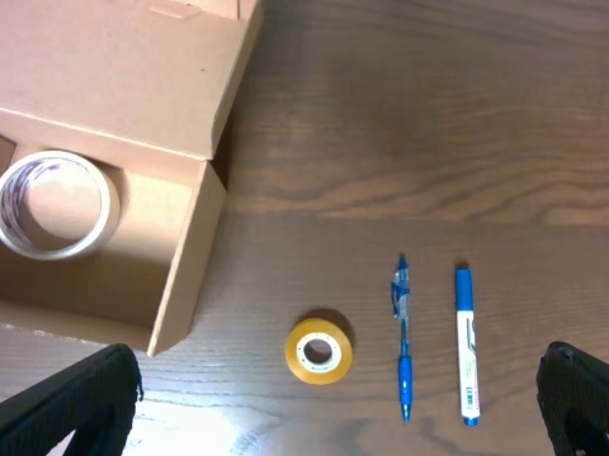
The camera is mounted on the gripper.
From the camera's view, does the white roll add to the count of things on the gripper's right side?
no
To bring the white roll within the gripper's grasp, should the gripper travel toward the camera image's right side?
no
